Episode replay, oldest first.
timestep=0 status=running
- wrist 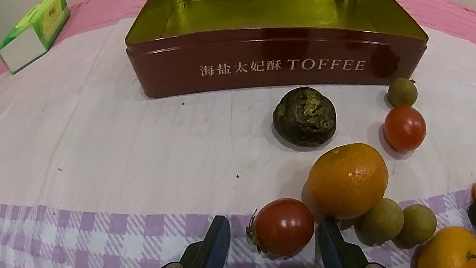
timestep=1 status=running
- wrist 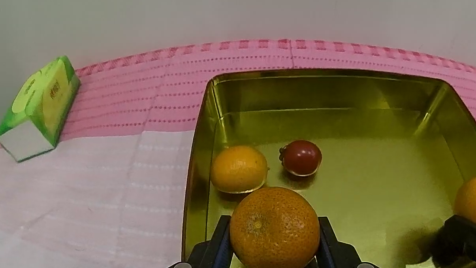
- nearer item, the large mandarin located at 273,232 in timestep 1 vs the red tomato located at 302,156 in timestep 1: large mandarin
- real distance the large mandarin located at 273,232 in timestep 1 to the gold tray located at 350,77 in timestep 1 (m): 0.161
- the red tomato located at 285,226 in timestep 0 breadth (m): 0.030
